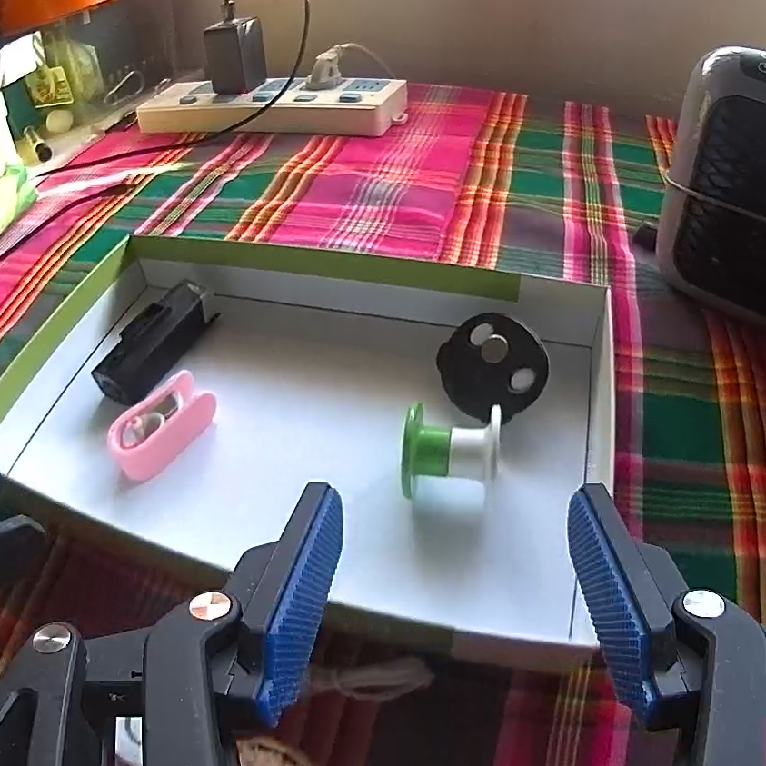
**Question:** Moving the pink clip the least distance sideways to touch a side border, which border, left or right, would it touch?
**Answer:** left

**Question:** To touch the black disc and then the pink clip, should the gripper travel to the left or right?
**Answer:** left

